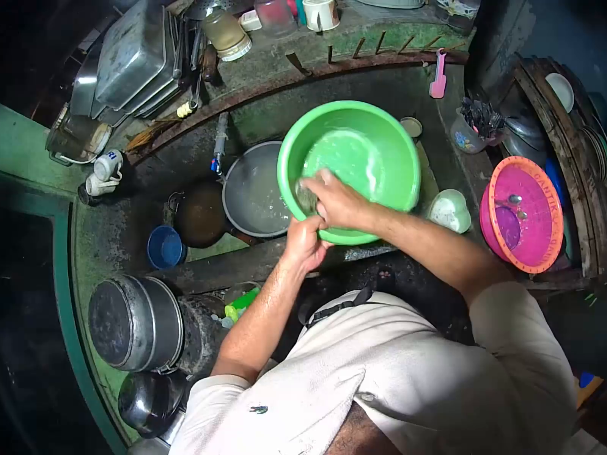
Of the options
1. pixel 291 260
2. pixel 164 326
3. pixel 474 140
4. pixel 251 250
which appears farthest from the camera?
pixel 251 250

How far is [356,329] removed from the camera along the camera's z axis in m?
0.31

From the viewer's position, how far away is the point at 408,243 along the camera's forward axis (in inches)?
13.66

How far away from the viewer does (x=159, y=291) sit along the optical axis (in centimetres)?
68.4

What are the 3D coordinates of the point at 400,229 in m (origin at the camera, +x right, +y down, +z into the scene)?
(0.155, 0.002, 0.353)

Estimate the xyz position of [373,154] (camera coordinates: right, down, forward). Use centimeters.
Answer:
(16.0, -17.1, 50.9)

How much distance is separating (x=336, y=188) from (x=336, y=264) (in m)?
1.10

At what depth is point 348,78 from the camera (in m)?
0.63

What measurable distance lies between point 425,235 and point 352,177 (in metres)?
0.24

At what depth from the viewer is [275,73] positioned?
55.9 centimetres

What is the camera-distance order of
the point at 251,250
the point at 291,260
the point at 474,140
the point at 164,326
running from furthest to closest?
the point at 251,250, the point at 164,326, the point at 474,140, the point at 291,260

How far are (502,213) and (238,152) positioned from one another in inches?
40.08

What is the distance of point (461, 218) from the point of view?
618 mm

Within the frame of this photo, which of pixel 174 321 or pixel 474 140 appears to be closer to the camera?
pixel 474 140

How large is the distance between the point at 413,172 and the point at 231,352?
485 mm

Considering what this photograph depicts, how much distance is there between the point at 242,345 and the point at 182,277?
25.50 inches

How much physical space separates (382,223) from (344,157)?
202 millimetres

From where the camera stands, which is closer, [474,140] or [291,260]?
[291,260]

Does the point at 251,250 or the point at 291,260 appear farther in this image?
the point at 251,250

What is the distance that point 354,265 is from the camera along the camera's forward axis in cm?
146.4

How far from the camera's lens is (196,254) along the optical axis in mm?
1100

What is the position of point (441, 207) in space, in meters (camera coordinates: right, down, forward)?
(0.444, -0.069, 0.658)

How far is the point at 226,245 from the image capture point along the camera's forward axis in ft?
3.58
